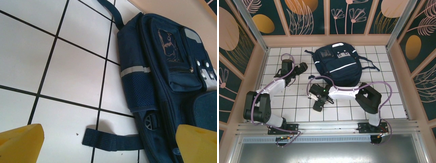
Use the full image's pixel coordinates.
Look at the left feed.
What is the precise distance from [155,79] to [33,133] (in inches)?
8.50

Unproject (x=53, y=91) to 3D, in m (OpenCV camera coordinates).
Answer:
(-0.080, 0.014, 0.197)

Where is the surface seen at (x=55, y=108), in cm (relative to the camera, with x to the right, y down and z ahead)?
(-7.5, 3.8, 19.4)

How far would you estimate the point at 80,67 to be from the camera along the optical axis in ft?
0.759

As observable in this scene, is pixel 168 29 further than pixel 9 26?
Yes

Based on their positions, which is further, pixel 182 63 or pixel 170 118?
pixel 182 63

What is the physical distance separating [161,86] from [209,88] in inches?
6.90

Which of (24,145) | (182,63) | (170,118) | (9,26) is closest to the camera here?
(24,145)

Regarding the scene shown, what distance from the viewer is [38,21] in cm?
20.9

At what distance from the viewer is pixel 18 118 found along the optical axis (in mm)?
166

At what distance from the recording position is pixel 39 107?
18.2 centimetres

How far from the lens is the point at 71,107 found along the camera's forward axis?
0.679 ft

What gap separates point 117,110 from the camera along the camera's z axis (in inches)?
10.03

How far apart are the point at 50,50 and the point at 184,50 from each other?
309 millimetres

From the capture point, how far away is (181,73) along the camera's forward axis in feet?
0.912

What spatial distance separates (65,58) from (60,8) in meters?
0.096

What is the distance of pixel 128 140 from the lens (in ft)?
0.808
